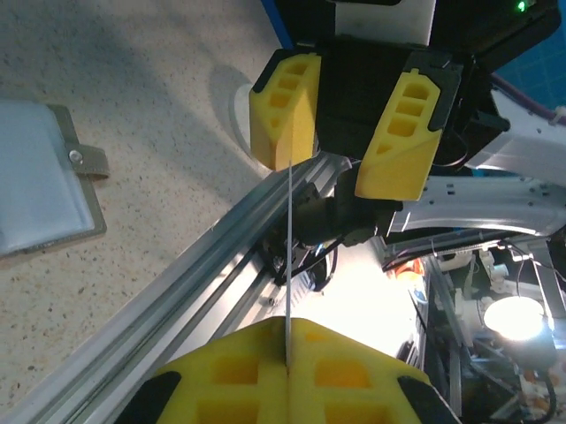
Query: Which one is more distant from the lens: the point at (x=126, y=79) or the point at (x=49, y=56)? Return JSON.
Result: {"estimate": "point at (x=126, y=79)"}
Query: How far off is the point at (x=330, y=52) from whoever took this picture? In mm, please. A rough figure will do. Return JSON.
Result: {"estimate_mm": 186}
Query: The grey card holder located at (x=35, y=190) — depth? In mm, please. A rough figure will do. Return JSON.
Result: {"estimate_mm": 230}
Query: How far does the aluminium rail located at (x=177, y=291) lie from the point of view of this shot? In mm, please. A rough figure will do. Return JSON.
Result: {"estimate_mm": 317}
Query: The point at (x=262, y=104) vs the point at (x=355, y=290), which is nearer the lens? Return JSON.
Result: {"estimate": "point at (x=262, y=104)"}
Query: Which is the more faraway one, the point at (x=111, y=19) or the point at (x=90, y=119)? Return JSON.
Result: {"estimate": "point at (x=111, y=19)"}
